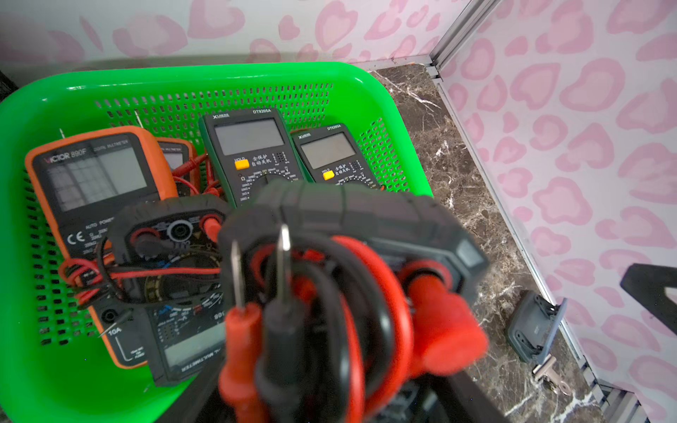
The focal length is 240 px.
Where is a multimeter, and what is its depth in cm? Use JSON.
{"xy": [245, 137], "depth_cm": 24.0}
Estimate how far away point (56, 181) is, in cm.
16.5
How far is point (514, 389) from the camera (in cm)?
36.3
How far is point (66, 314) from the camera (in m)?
0.19
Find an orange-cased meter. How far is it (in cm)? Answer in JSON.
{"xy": [95, 172], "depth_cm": 17.1}
